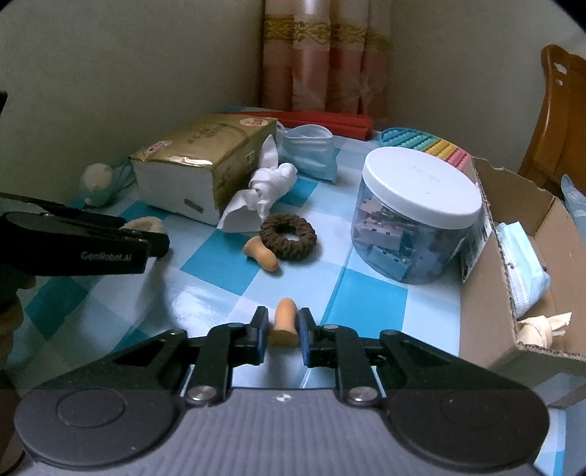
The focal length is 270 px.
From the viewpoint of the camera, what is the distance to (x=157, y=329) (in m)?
0.163

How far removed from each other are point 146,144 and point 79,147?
0.418 feet

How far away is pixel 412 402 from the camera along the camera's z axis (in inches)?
1.93

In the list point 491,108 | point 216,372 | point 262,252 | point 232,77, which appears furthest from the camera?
point 491,108

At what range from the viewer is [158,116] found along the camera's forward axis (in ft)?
1.213

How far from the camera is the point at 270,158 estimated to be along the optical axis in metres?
0.256

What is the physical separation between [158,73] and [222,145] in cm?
25.5

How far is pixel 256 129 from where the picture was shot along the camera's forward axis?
25.6 cm

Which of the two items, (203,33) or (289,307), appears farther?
(203,33)

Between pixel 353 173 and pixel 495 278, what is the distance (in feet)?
0.741

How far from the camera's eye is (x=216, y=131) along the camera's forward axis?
24.6cm

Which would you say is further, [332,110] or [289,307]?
[332,110]

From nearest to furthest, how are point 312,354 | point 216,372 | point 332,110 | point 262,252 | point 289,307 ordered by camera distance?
point 216,372
point 312,354
point 289,307
point 262,252
point 332,110

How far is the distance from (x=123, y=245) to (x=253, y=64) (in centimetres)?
62.5

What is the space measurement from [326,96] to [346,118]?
15.6 centimetres

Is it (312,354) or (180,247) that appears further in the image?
(180,247)

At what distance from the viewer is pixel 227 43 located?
1.422 feet

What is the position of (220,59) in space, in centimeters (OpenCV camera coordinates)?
(-12.9, -38.9, 44.2)

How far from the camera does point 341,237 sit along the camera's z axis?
23.6cm

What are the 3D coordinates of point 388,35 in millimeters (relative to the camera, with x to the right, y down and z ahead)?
(373, -772, 691)

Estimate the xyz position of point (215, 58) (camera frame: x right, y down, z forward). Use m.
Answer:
(-0.135, -0.382, 0.427)

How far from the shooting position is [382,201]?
0.576 ft

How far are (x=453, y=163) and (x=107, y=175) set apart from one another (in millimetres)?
486
